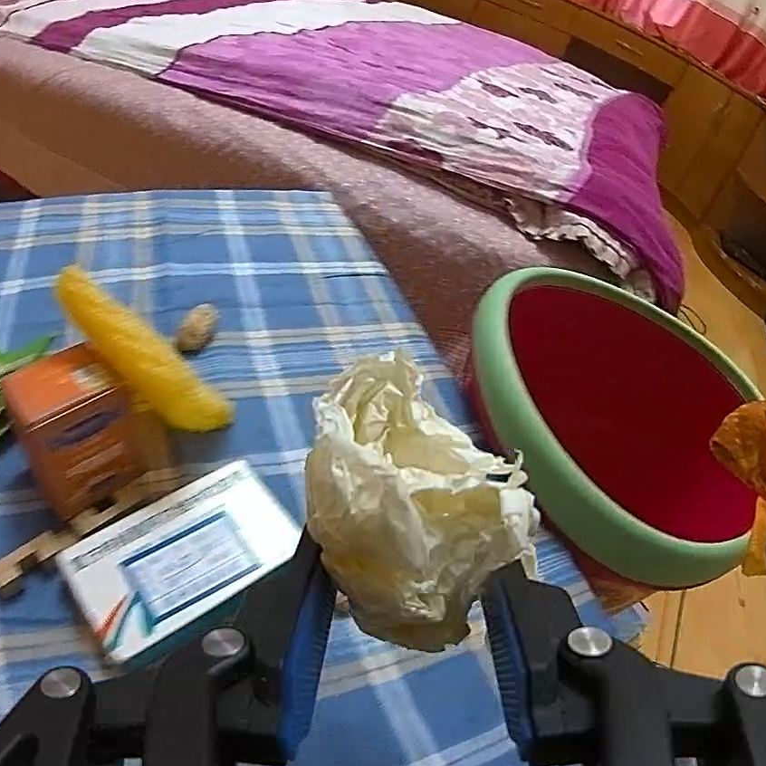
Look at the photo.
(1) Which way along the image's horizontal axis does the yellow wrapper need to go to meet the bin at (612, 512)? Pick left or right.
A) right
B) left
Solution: A
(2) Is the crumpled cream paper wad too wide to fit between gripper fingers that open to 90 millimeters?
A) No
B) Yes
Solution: A
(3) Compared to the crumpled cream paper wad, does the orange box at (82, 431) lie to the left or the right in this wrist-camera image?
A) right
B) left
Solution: B
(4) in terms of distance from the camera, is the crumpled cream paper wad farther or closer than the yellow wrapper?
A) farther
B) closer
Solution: B
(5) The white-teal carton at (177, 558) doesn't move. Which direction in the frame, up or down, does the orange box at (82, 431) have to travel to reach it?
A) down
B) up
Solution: A
